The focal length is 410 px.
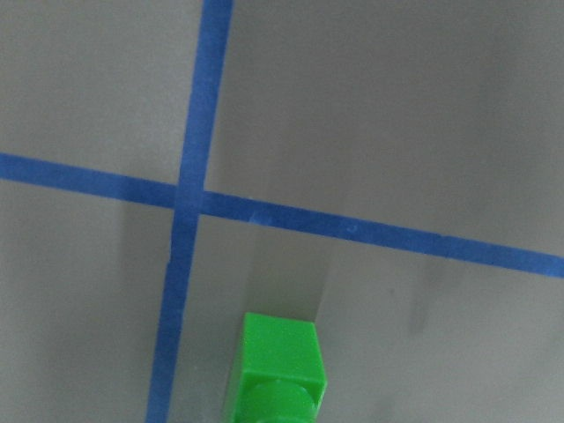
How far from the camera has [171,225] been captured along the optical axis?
0.161 metres

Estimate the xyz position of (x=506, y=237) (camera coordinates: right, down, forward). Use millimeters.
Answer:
(95, 12, 173)

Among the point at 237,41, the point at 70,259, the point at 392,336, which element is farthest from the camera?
the point at 392,336

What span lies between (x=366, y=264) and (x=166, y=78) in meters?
0.107

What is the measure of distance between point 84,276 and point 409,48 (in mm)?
153

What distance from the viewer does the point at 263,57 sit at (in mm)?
144

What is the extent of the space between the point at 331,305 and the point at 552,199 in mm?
102

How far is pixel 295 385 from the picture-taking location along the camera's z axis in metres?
0.143

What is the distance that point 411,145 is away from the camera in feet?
0.518

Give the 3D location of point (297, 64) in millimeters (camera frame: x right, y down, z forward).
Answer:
(5, -52, 146)

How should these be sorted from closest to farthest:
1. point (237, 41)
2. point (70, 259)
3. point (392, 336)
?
point (237, 41) → point (70, 259) → point (392, 336)

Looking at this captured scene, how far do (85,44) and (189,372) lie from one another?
5.51 inches

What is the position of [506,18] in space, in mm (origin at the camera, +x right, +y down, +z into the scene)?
(80, -68, 145)

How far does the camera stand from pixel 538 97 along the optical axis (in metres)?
0.155

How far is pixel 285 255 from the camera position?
0.553ft

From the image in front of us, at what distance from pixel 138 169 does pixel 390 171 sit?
0.097m

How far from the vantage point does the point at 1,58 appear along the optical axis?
139mm

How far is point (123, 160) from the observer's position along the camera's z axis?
153 millimetres

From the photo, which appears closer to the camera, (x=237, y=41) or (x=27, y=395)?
(x=237, y=41)

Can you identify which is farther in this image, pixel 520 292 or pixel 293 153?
pixel 520 292

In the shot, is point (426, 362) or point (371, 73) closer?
point (371, 73)

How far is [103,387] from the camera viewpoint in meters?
0.184

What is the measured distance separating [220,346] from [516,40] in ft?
0.556
